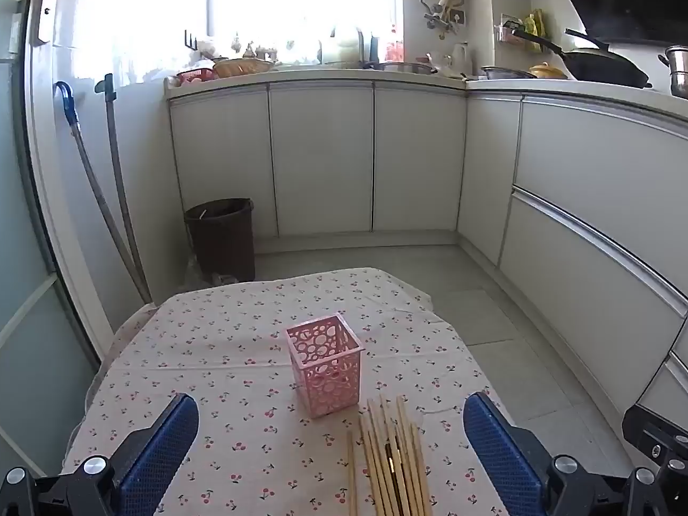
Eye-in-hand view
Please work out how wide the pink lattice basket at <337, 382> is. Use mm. ~76 mm
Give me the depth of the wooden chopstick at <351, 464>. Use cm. ~34.1 cm
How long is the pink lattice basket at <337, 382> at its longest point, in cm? ~11.8 cm
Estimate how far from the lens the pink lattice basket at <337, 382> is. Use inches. ~14.9 in
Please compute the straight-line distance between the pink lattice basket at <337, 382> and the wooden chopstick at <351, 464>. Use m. ~0.098 m
